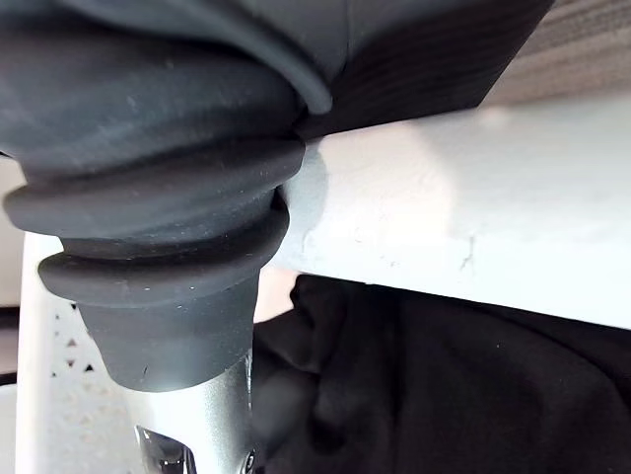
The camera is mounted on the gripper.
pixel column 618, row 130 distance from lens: 4.0 centimetres
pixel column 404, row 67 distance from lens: 6.4 centimetres
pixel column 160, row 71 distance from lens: 3.9 centimetres
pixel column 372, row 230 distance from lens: 6.4 centimetres
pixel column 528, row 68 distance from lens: 48.4 centimetres
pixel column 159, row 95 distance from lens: 4.0 centimetres
